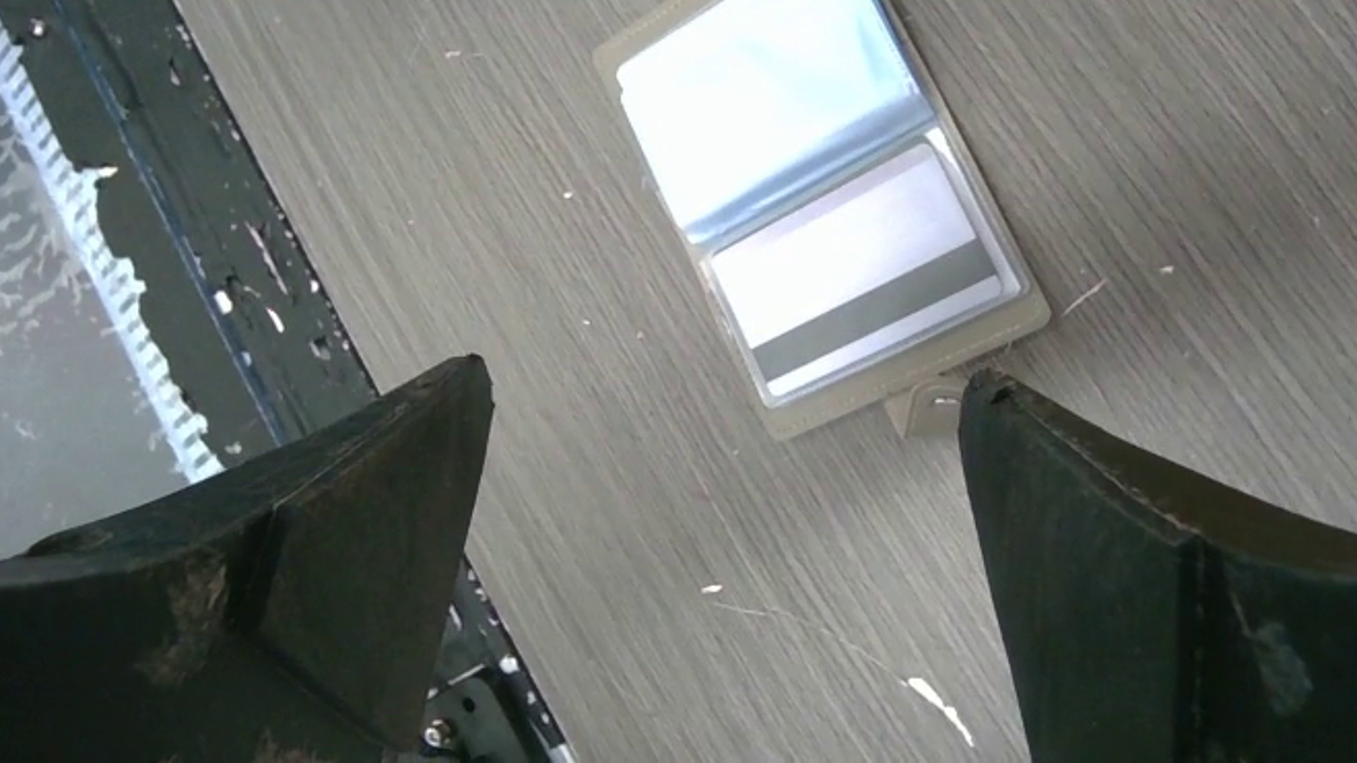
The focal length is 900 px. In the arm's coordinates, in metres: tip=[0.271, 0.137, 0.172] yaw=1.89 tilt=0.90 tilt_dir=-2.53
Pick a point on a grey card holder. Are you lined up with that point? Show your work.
Grey card holder: at (861, 269)
Where the gripper would land if lowered vertically: (882, 322)
Offset right in the picture: about -0.007 m
Offset up in the picture: about 0.017 m
Picture right, in the arm's axes = (cos(yaw), sin(yaw)) = (cos(1.89), sin(1.89)) = (-0.314, 0.949)
Picture up, in the arm's axes = (-sin(yaw), cos(yaw)) = (-0.949, -0.314)
Move = offset right * picture right + offset up * picture up = -0.007 * (-0.314, 0.949) + 0.017 * (-0.949, -0.314) = (-0.014, -0.012) m
Goal = tip + move = (0.271, 0.137) + (-0.014, -0.012) = (0.257, 0.125) m
Length of the move = sqrt((-0.014)^2 + (-0.012)^2) = 0.018 m
Lined up (within 0.02 m)? 0.018 < 0.02, so yes
